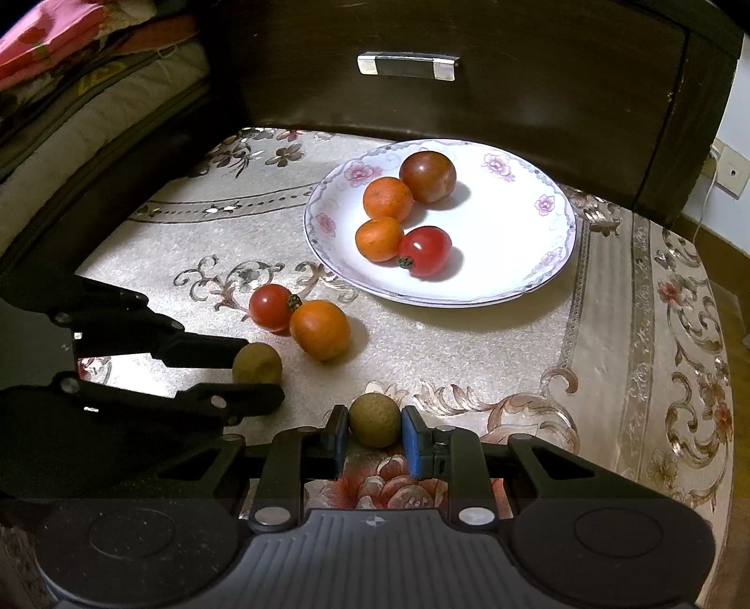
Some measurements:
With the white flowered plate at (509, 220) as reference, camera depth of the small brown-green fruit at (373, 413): closer.
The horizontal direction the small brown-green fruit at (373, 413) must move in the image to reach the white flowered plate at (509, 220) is right.
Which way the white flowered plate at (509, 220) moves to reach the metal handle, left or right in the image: left.
